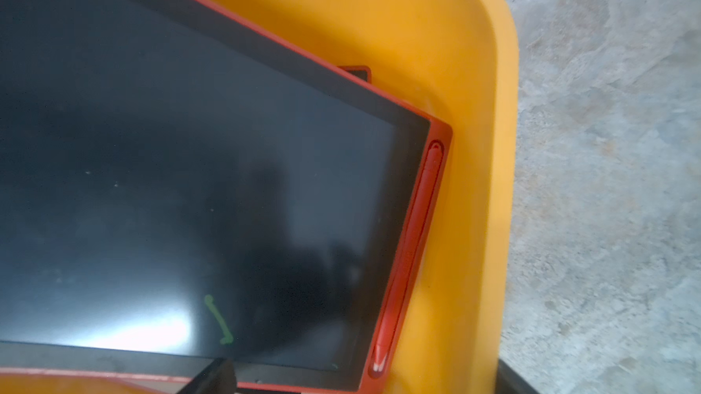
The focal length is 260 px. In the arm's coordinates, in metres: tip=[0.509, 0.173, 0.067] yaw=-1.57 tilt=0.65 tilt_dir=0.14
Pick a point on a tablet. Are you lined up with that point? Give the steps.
Tablet: pixel (221, 181)
Going straight down, the gripper lands at: (373, 343)
Gap right in the picture ≈ -0.064 m
Gap up in the picture ≈ 0.069 m
Picture right, in the arm's axes = (cos(yaw), sin(yaw)) = (cos(-1.57), sin(-1.57)) = (0.001, -1.000)
Picture up, in the arm's axes = (-sin(yaw), cos(yaw)) = (1.000, 0.001)
Move = gap right × picture right + gap up × picture up = -0.064 × (0.001, -1.000) + 0.069 × (1.000, 0.001) = (0.069, 0.064) m
New position = tip + move = (0.509, 0.173) + (0.069, 0.064) = (0.578, 0.237) m
Length of the move = √(0.069² + 0.064²) = 0.094 m
Lined up (within 0.02 m)? 0.094 ≥ 0.02, so no
